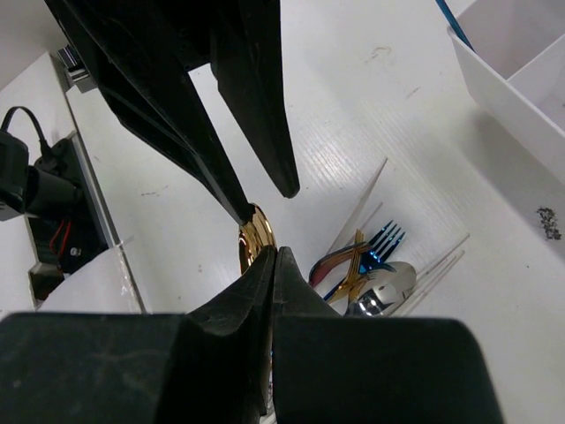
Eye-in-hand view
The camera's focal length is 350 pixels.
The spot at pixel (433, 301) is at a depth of 302 mm.
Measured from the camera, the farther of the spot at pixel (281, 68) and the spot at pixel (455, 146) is the spot at pixel (455, 146).
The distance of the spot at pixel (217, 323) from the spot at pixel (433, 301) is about 278 mm.
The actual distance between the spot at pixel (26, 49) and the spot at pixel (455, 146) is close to 674 mm.
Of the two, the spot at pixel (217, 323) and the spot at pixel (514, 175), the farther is the spot at pixel (514, 175).
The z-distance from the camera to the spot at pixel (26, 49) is 569 mm.
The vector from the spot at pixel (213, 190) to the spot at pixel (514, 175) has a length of 282 mm.
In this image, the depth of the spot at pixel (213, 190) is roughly 148 mm.
